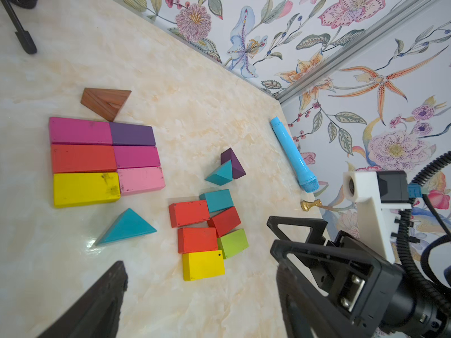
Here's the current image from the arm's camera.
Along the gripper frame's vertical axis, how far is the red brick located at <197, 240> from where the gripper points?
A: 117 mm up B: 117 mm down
B: 117 mm down
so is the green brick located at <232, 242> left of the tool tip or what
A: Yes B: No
B: No
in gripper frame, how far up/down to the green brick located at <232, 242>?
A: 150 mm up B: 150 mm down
B: 150 mm down
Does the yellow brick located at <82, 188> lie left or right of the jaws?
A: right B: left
B: left
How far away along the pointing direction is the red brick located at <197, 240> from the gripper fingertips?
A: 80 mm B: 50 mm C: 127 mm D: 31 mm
C: 127 mm
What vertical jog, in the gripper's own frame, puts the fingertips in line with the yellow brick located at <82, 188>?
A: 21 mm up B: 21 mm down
B: 21 mm down
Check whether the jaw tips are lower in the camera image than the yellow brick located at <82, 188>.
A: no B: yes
B: yes
